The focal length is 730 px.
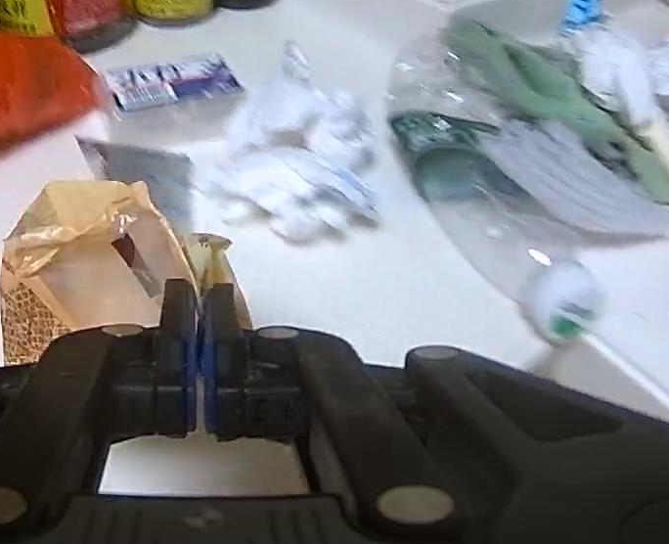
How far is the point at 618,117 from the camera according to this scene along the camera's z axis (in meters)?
0.42

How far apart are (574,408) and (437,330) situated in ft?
0.82

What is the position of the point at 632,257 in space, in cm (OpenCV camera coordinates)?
(16.5, -0.1, 38.2)

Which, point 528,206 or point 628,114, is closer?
point 528,206

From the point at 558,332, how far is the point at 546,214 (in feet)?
0.27

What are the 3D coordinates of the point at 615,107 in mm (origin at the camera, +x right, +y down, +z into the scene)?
(176, -92, 418)

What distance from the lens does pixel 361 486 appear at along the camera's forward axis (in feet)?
0.23

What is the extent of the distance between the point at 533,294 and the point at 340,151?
13.3 centimetres

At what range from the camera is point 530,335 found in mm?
337

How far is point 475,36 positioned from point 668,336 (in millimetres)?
233

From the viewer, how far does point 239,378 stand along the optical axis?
0.11 metres

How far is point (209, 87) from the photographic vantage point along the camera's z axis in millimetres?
418

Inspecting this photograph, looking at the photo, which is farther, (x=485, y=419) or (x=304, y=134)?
(x=304, y=134)

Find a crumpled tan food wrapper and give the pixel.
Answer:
[84,262]

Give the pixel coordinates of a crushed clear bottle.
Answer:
(490, 228)

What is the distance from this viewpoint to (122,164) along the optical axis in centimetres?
36.2

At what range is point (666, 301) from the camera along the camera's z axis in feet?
1.17

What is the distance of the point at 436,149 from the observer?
393mm

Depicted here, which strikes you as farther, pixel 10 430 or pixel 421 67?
pixel 421 67
